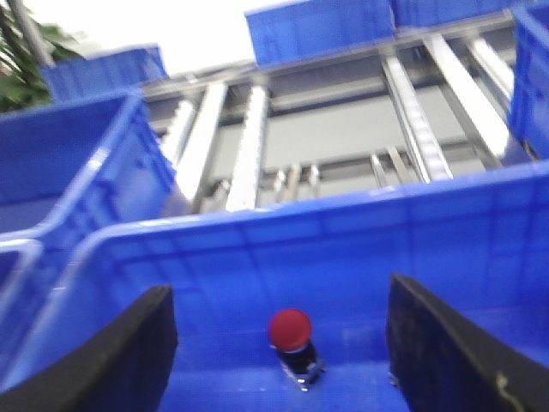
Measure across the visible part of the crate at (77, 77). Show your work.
Real span ≈ 47.0 cm
Edge pixels: (48, 85), (162, 59)
Apparent span = √((162 - 48)² + (85 - 59)²) = 117 px
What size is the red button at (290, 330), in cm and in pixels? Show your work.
Real span ≈ 3.7 cm
Edge pixels: (268, 330), (311, 330)
Apparent span = 311 - 268 = 43 px
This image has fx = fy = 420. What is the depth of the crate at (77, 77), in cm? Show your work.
Distance = focal length × real span / apparent span = 420 × 47.0 / 117 = 168.7 cm
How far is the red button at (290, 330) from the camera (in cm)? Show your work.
Distance = focal length × real span / apparent span = 420 × 3.7 / 43 = 36.1 cm
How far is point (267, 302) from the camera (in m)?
0.42
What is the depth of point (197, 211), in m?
0.66
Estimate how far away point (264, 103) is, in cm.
93.8
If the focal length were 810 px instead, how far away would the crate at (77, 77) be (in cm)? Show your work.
Distance = focal length × real span / apparent span = 810 × 47.0 / 117 = 325.4 cm
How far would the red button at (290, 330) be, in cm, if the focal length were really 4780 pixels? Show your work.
Distance = focal length × real span / apparent span = 4780 × 3.7 / 43 = 411.3 cm
